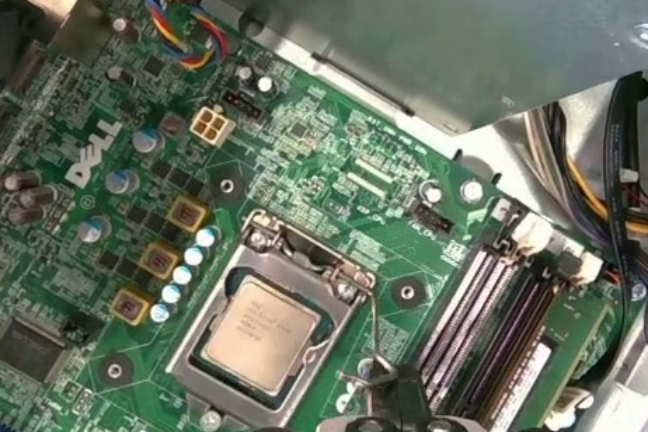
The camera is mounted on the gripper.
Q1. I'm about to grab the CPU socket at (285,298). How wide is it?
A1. 1.8 inches

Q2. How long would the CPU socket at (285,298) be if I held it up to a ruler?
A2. 2.7 inches

